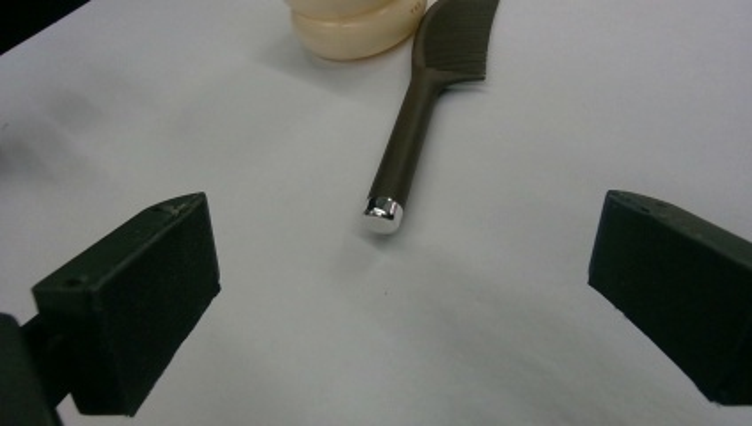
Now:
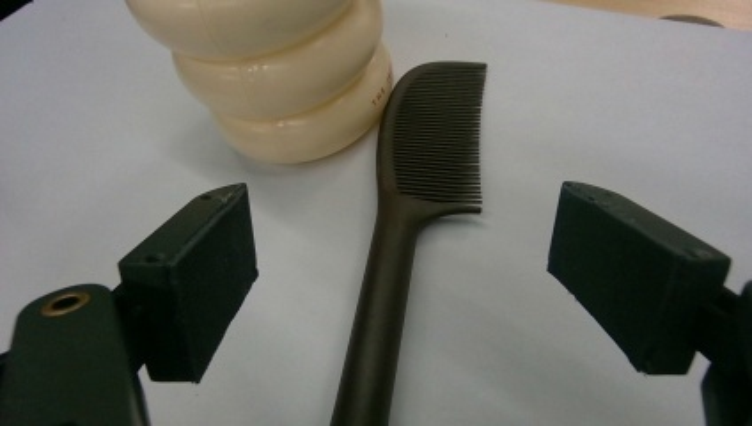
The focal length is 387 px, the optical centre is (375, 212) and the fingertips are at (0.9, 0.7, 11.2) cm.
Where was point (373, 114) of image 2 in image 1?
[412, 22]
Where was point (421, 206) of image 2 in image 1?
[441, 76]
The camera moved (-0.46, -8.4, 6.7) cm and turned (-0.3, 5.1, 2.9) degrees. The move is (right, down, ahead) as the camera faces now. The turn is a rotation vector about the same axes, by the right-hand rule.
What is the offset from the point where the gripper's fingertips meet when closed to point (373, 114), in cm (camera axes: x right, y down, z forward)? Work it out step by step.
In image 1: (412, 22)
Lens distortion: small
Corrected for the turn = (412, 22) rotated by (0.3, -5.1, -2.9) degrees = (368, 19)
Shift in y = 19 - 114 = -95 px
Pixels from centre = 19 - 212 = -193 px
Depth = (focal length * move down - pixels from centre * move ahead) / shift = (387 * (-8.4) - (-193) * 6.7) / (-95) = (-3250.8 - (-1293.1)) / (-95) = -1957.7 / (-95) = 20.6 cm
Right of the camera = (x - centre x) * depth / focal length = (373 - 375) * 20.6 / 387 = -0.1 cm
Down from the camera = (y - centre y) * depth / focal length = (114 - 212) * 20.6 / 387 = -5.2 cm
From the fingertips = (right, down, depth) - fingertips = (-0.1, -5.2, 20.6) - (0.9, 0.7, 11.2) = (-1.0, -5.9, 9.4) cm
Between the fingers? no
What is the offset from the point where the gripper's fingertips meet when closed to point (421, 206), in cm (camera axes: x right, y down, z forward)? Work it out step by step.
In image 1: (441, 76)
Lens distortion: small
Corrected for the turn = (441, 76) rotated by (0.3, -5.1, -2.9) degrees = (399, 73)
Shift in y = 73 - 206 = -133 px
Pixels from centre = 73 - 212 = -139 px
Depth = (focal length * move down - pixels from centre * move ahead) / shift = (387 * (-8.4) - (-139) * 6.7) / (-133) = (-3250.8 - (-931.3)) / (-133) = -2319.5 / (-133) = 17.4 cm
Right of the camera = (x - centre x) * depth / focal length = (421 - 375) * 17.4 / 387 = 2.1 cm
Down from the camera = (y - centre y) * depth / focal length = (206 - 212) * 17.4 / 387 = -0.3 cm
From the fingertips = (right, down, depth) - fingertips = (2.1, -0.3, 17.4) - (0.9, 0.7, 11.2) = (1.2, -1.0, 6.2) cm
Between the fingers? no
